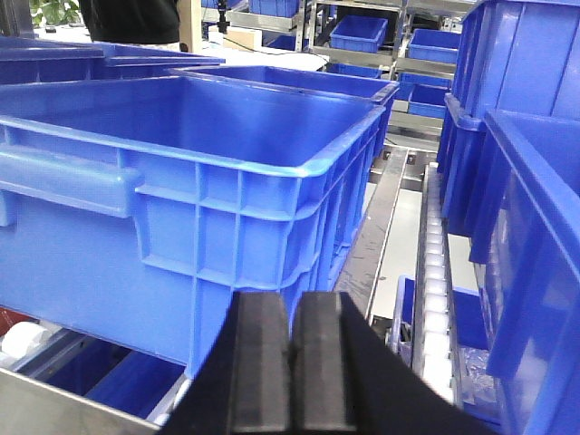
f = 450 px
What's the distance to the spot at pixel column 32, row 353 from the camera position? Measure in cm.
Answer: 34.7cm.
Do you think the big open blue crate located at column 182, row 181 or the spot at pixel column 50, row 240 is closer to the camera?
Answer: The big open blue crate located at column 182, row 181.
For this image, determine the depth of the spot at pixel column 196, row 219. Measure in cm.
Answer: 27.1cm.
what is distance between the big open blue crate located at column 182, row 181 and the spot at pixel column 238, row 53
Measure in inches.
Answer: 74.8in.
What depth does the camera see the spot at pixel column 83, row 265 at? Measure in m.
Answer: 0.316m.
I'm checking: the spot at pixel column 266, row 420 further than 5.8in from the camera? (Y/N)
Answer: N.
